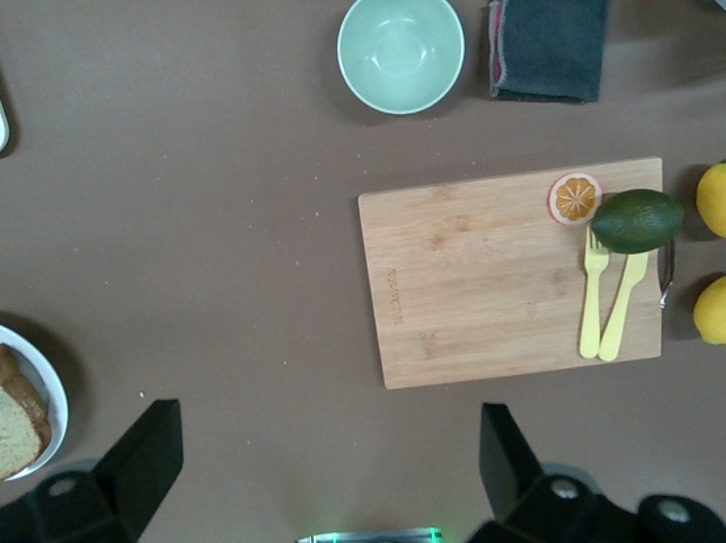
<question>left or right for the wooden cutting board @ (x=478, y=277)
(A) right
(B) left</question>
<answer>A</answer>
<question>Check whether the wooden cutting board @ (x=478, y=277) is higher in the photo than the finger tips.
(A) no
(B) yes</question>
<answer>B</answer>
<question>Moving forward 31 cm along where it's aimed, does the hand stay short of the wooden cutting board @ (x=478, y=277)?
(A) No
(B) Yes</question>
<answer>B</answer>
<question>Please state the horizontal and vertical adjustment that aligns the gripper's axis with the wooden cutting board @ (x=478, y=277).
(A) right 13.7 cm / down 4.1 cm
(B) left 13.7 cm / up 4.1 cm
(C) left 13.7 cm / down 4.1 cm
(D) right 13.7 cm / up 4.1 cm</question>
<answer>A</answer>
